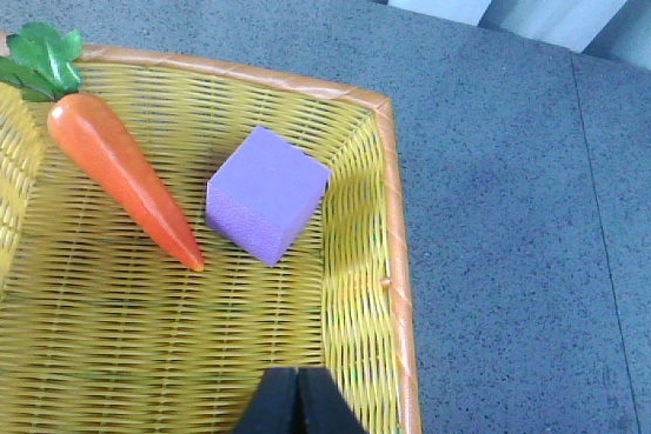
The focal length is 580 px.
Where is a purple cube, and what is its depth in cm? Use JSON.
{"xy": [265, 193], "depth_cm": 37.2}
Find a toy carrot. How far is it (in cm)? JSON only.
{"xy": [84, 126], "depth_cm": 36.4}
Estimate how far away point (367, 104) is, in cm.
43.0
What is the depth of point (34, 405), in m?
0.348
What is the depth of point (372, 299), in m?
0.382
